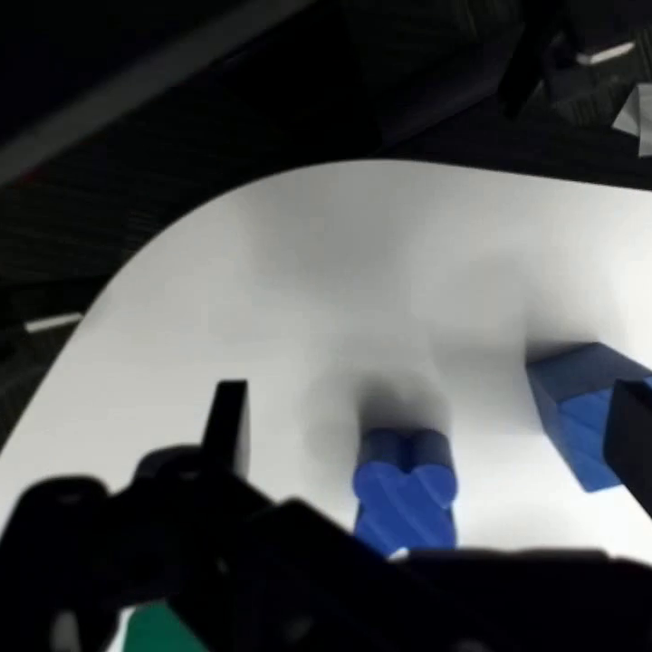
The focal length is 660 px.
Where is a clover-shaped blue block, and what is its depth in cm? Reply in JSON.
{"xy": [406, 476], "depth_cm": 23.0}
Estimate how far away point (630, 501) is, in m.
0.260
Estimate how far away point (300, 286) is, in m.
0.267
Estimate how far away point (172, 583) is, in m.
0.116
